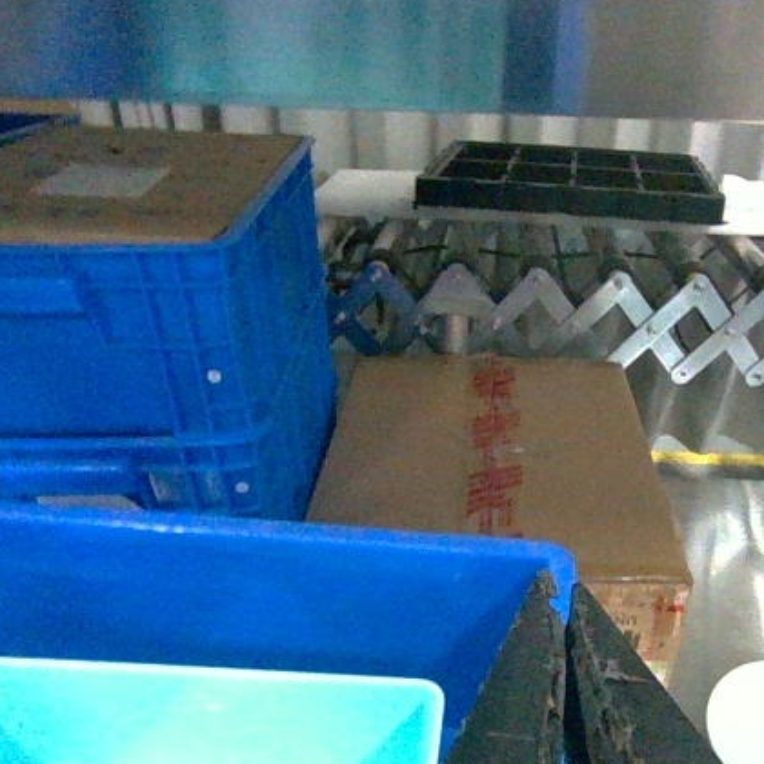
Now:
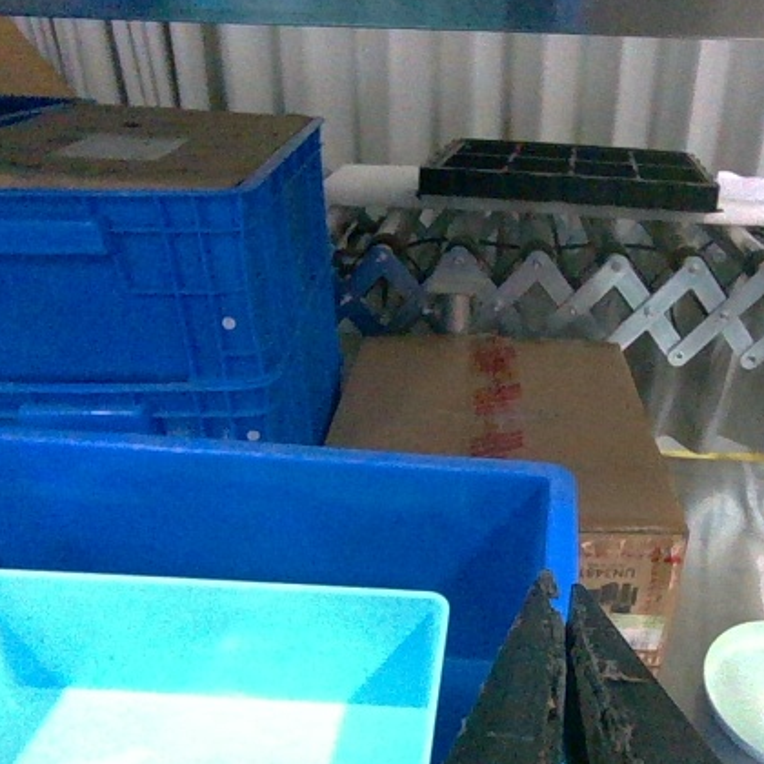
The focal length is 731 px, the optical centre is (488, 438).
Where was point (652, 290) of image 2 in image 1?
[655, 307]
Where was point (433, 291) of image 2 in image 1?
[430, 311]
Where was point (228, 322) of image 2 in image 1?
[213, 376]
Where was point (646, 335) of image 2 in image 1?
[649, 353]
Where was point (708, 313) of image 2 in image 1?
[713, 331]
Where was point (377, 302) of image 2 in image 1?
[373, 319]
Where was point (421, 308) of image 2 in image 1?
[418, 327]
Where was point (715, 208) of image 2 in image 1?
[721, 220]
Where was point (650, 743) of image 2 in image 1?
on the gripper
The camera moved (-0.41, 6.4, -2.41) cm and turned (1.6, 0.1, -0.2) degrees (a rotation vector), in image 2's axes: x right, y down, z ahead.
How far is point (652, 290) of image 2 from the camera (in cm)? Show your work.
Same point in image 1: (655, 307)
Lens distortion: small
With the camera's turn undone = (655, 307) rotated by (-1.6, -0.1, 0.2) degrees = (653, 329)
Parallax in y = 329 - 290 = 39 px
Pixels from centre = 329 - 438 = -109 px
Depth = (focal length * move down - pixels from centre * move ahead) / parallax = (731 * 6.4 - (-109) * (-2.41)) / 39 = (4678.4 - 262.69) / 39 = 4415.71 / 39 = 113.2 cm
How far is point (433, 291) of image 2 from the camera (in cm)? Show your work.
Same point in image 1: (430, 311)
Lens distortion: small
With the camera's turn undone = (430, 311) rotated by (-1.6, -0.1, 0.2) degrees = (429, 332)
Parallax in y = 332 - 291 = 41 px
Pixels from centre = 332 - 438 = -106 px
Depth = (focal length * move down - pixels from centre * move ahead) / parallax = (731 * 6.4 - (-106) * (-2.41)) / 41 = (4678.4 - 255.46) / 41 = 4422.94 / 41 = 107.9 cm
